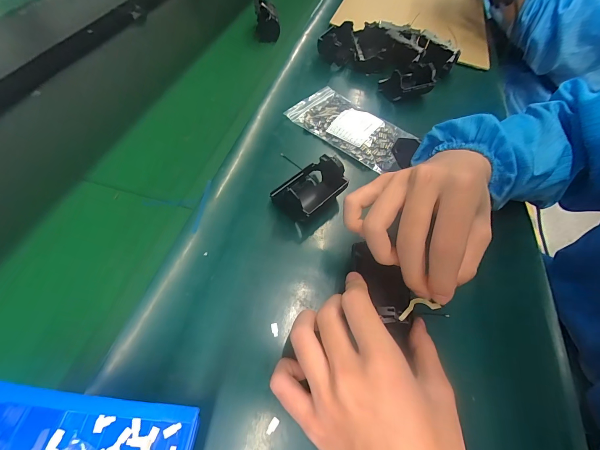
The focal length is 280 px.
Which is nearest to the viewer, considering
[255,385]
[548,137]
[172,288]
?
[255,385]

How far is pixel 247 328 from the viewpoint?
229 millimetres

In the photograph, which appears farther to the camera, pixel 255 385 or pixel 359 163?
pixel 359 163

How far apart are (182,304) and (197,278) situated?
0.080ft

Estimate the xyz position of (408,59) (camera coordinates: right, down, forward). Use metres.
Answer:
(0.170, -0.260, 0.434)

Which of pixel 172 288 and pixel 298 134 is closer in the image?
pixel 172 288

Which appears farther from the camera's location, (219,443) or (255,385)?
(255,385)

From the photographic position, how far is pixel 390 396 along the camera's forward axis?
0.151 metres

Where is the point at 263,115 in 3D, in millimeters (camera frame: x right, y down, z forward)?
(-48, -144, 364)

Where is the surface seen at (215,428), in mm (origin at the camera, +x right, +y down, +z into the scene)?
(-58, 140, 191)

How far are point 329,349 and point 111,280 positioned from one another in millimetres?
205

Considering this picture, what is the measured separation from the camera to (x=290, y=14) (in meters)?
0.803

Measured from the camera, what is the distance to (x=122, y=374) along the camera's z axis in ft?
0.638

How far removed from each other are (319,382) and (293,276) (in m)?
0.100

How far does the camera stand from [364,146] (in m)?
0.339

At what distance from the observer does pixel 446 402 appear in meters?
0.176

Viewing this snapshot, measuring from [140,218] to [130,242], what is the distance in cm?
2.8

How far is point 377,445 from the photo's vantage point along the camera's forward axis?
14.8 cm

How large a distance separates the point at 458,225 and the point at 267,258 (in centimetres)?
15.9

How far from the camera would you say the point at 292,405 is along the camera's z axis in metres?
0.180

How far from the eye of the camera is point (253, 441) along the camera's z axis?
0.190 metres

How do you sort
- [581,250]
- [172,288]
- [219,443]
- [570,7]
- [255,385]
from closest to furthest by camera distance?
[219,443]
[255,385]
[172,288]
[581,250]
[570,7]

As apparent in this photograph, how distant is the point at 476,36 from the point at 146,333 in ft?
2.439
